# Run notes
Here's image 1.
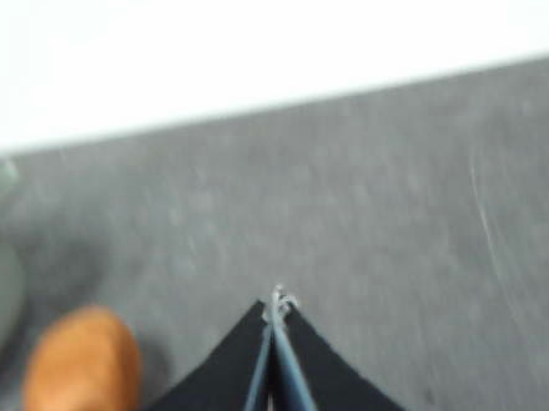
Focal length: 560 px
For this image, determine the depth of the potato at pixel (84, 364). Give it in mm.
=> 300 mm
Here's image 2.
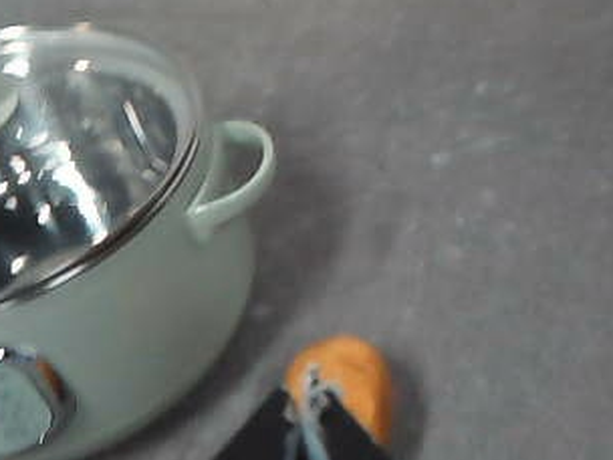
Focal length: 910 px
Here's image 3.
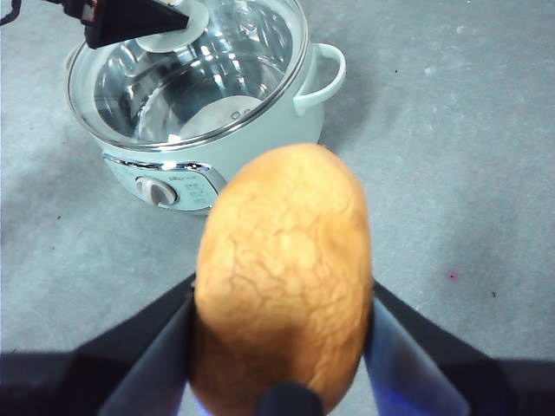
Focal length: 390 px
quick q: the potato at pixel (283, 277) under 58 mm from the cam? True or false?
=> False
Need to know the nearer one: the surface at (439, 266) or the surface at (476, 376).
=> The surface at (476, 376)
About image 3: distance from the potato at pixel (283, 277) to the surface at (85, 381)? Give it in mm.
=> 44 mm
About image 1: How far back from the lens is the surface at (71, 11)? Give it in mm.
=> 704 mm
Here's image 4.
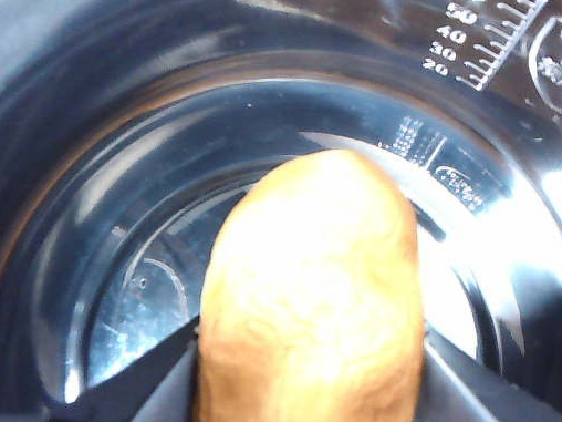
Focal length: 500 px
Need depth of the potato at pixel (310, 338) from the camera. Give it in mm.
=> 88 mm
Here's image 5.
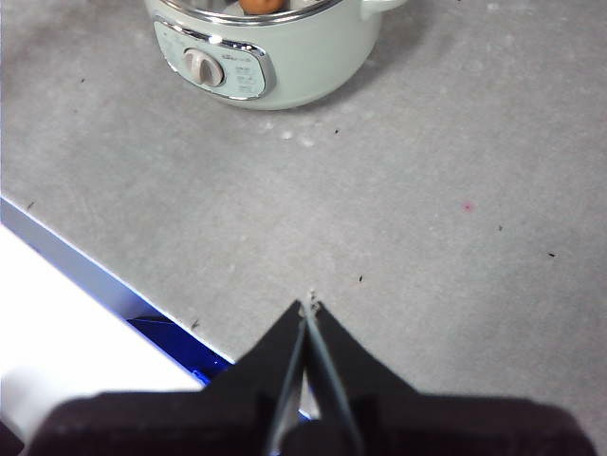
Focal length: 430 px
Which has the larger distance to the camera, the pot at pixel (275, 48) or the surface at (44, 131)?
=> The surface at (44, 131)
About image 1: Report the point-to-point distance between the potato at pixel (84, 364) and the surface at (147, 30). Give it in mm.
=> 520 mm
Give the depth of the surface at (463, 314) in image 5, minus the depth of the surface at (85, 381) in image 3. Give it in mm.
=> 334 mm
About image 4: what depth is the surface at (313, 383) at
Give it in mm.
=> 85 mm
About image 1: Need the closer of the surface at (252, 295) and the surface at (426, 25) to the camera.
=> The surface at (252, 295)
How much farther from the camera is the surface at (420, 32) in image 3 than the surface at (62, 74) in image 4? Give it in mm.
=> 403 mm
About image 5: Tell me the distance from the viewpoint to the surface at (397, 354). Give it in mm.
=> 387 mm
